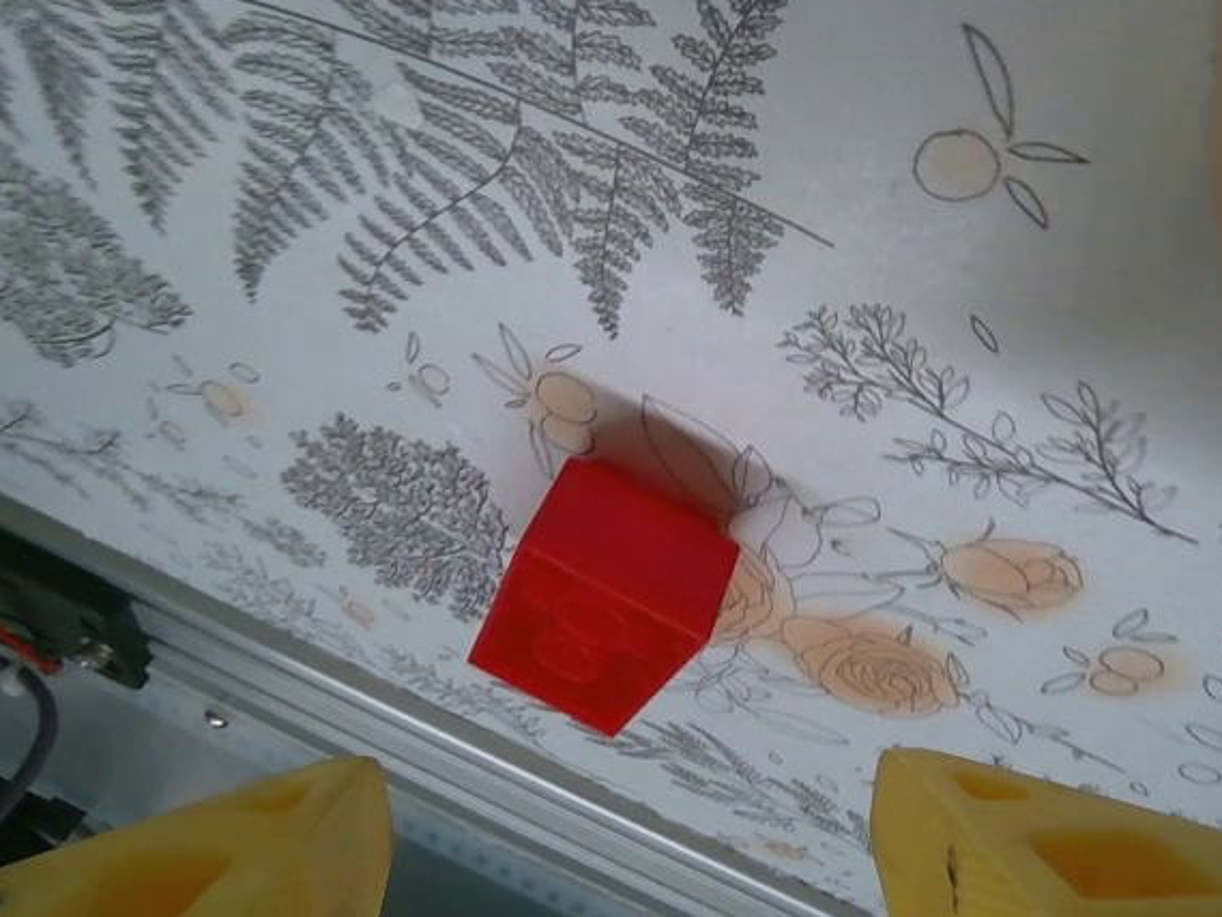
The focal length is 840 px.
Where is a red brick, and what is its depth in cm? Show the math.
Location: (604, 591)
Edges: (515, 548), (701, 648)
Size in pixels = √((701 − 515)² + (648 − 548)²) = 211 px
Real size ≈ 3.1 cm
Distance = focal length × real size / size in pixels = 840 × 3.1 / 211 = 12.3 cm
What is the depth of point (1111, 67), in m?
0.08
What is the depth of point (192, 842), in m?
0.07
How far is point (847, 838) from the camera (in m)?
0.21
